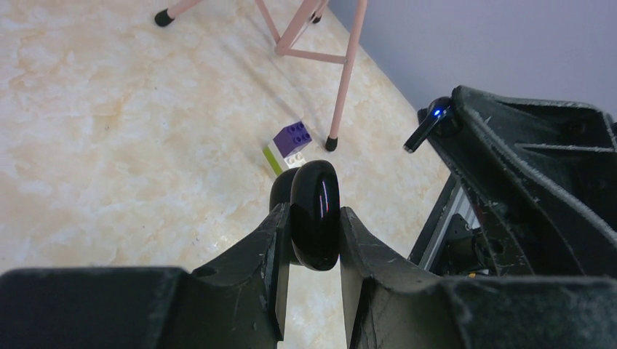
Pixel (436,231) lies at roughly 24 inches from the camera.
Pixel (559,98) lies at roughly 24 inches from the camera.
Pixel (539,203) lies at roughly 5 inches from the camera.
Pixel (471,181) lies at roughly 6 inches from the camera.
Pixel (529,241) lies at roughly 6 inches from the camera.
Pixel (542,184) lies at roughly 5 inches from the camera.
